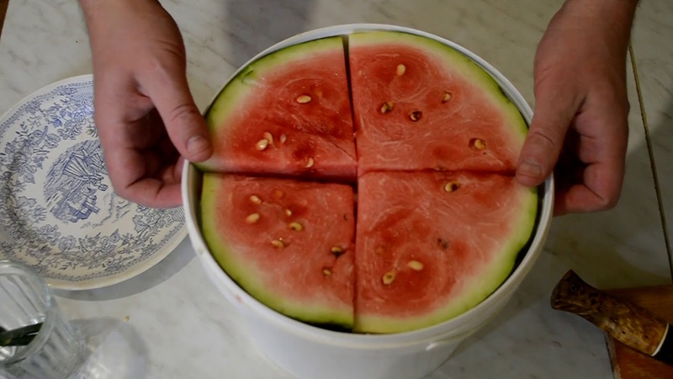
How far from the wooden handle located at (x=610, y=314) is the watermelon half located at (x=393, y=193)? Use cm. Answer in a sentence. Answer: My estimate is 20.2cm.
how wide is the watermelon half located at (x=393, y=193), more than 10cm? Reply YES or NO. Answer: YES
